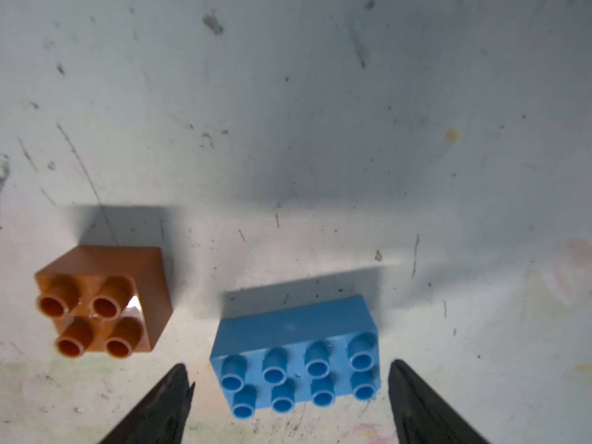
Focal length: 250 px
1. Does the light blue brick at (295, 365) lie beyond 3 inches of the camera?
yep
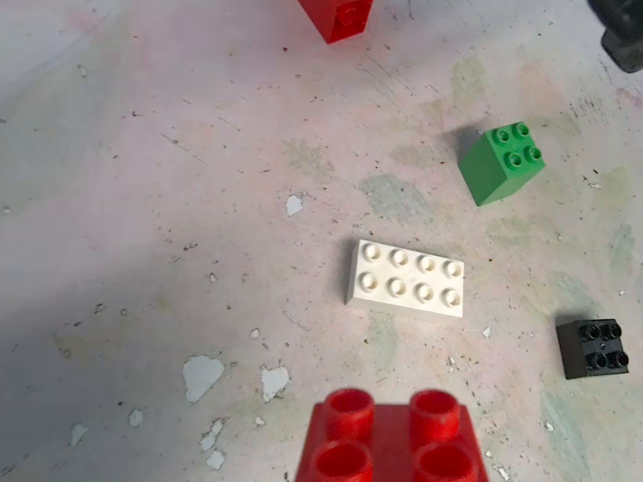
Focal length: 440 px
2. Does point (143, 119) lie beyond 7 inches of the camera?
yep
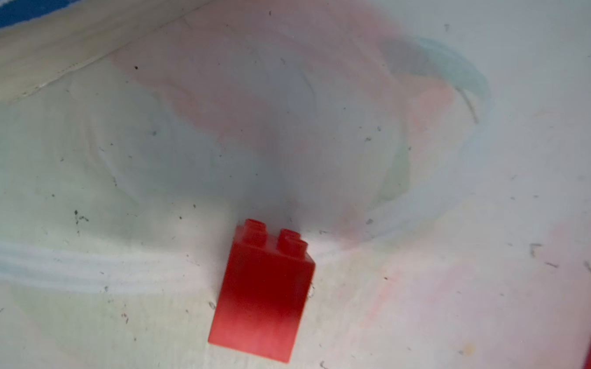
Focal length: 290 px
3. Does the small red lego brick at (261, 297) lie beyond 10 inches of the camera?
nope
